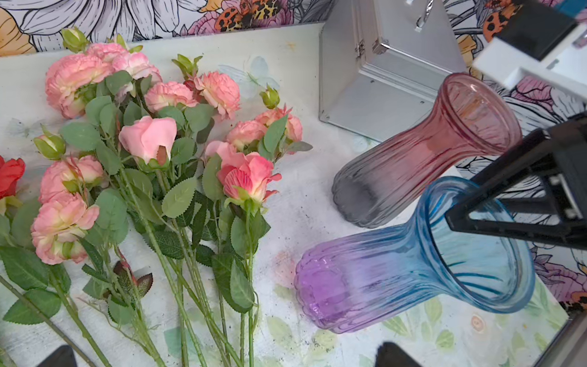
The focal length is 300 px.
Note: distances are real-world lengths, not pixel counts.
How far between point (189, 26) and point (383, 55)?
13.60 inches

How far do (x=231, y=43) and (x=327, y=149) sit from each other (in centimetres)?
26.7

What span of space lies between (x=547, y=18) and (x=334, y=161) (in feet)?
1.138

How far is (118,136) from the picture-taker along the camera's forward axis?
0.321 metres

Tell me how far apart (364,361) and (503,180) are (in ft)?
0.925

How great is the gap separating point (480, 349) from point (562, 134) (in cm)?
39.8

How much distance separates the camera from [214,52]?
555mm

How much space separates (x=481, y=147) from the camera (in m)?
0.349

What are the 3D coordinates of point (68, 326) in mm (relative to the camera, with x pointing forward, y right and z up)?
(274, -232, -140)

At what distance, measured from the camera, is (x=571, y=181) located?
21.7 cm

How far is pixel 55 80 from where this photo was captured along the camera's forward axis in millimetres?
295

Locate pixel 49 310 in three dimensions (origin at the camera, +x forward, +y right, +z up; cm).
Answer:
(26.7, -25.0, -12.3)

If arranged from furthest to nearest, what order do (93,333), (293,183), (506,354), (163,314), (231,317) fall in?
(506,354)
(293,183)
(231,317)
(163,314)
(93,333)

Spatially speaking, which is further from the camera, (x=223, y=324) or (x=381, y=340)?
(x=381, y=340)

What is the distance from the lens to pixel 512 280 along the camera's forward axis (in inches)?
10.71

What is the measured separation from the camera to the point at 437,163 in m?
0.399

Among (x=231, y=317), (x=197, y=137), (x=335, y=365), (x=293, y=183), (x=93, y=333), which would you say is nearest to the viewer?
(x=93, y=333)

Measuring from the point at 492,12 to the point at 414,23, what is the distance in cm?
20.4

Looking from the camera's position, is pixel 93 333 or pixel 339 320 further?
pixel 339 320

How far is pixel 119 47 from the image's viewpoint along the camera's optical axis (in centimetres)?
39.6

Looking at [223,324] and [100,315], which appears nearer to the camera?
[100,315]

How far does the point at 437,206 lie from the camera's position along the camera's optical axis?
291mm

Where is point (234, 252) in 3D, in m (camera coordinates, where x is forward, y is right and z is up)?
(0.381, -0.077, -0.083)
